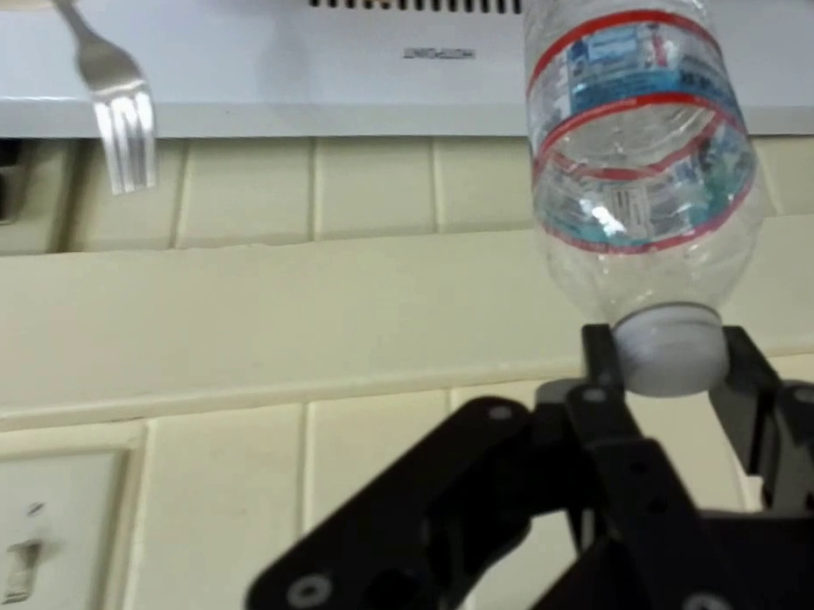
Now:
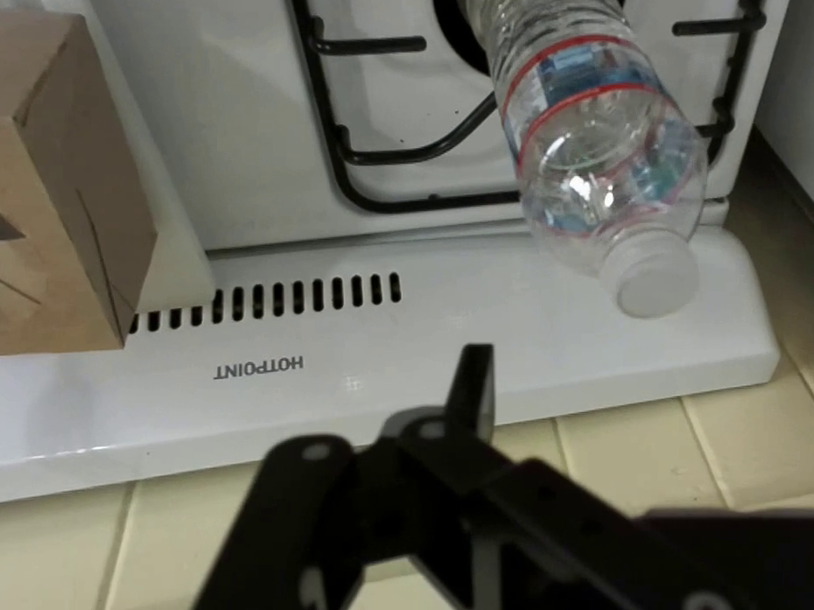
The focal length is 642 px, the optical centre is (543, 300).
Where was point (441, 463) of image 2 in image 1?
on the gripper
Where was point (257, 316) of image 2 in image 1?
[436, 8]
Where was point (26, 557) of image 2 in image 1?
[246, 183]
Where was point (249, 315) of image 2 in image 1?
[428, 6]
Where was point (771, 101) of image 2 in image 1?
out of view
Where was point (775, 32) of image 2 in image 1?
out of view
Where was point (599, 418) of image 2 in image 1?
hidden
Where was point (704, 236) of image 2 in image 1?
[798, 1]
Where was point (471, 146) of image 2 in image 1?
out of view
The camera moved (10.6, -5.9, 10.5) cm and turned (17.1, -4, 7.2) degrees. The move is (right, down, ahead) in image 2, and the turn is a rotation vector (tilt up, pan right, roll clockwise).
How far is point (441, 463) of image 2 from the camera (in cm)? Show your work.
Match in image 1: it moves with the camera, so can't triangulate
Estimated depth ≈ 10.6 cm
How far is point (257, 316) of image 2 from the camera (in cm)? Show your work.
Match in image 1: (436, 8)
Lens distortion: small
Without the rotation = (436, 8) rotated by (-17.1, 4, -7.2) degrees = (467, 230)
Parallax in x = 467 - 257 = 210 px
Pixels from centre = 467 - 543 = -76 px
Depth = (focal length · move right - pixels from centre · move ahead) / parallax = (642 · 10.6 - (-76) · 10.5) / 210 = (6805.2 - (-798)) / 210 = 7603.2 / 210 = 36.2 cm
